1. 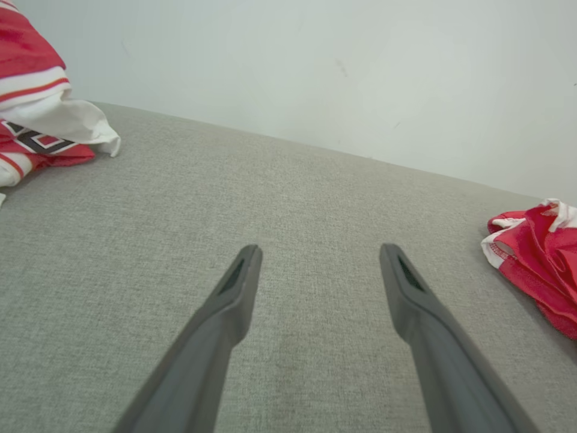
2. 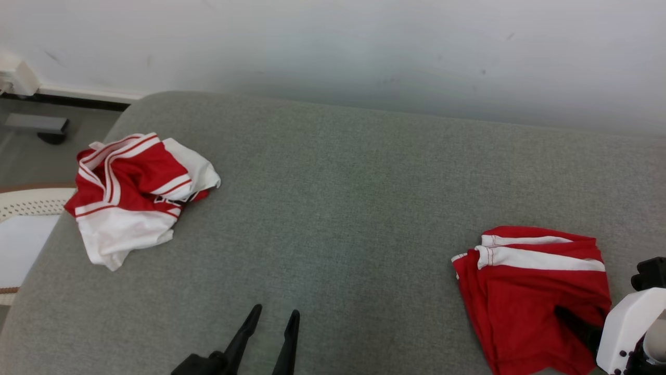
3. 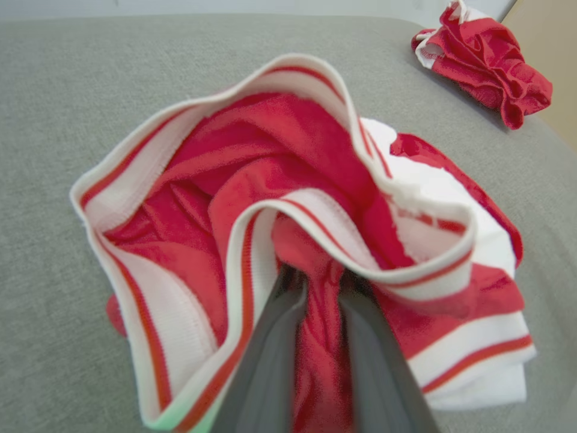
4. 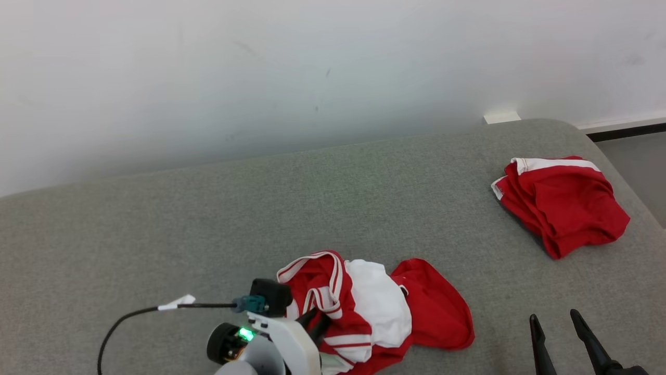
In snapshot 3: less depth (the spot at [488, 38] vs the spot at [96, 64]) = spot at [96, 64]
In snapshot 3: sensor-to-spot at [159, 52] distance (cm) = 25
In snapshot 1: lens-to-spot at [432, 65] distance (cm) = 58
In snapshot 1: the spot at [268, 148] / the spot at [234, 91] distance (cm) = 32
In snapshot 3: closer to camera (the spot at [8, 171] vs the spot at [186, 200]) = spot at [186, 200]
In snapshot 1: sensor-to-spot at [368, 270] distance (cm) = 22
